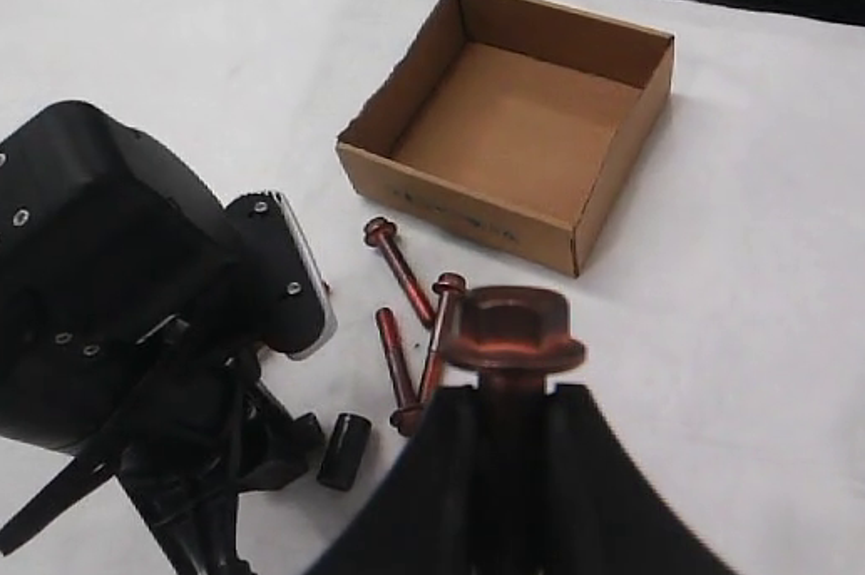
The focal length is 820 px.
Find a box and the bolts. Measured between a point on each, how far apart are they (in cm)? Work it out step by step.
Box: at (465, 213), depth: about 44.9 cm
Bolts: at (402, 273), depth: about 45.5 cm
Gap across the image: about 4.9 cm
Depth gap = 45.5 - 44.9 = 0.6 cm
Total distance = sqrt(gap across the image^2 + depth gap^2) = sqrt(4.9^2 + 0.6^2) = 4.9 cm
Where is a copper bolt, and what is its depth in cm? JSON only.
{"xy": [512, 336], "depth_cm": 10.6}
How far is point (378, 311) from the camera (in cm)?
44.8
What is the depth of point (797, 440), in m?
0.40
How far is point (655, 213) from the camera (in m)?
0.47
